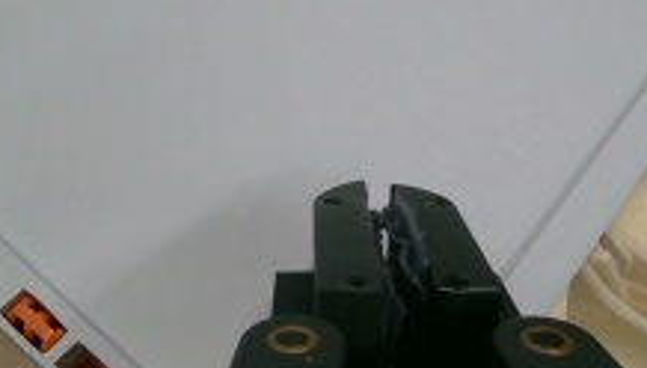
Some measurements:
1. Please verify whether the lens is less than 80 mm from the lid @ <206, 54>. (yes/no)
No
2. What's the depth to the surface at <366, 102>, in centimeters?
12.6 cm
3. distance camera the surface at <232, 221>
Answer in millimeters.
111 mm
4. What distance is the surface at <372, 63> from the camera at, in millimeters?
130 mm
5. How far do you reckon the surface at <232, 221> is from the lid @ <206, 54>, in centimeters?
3.4 cm
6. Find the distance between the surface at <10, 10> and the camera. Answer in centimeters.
12.1 cm
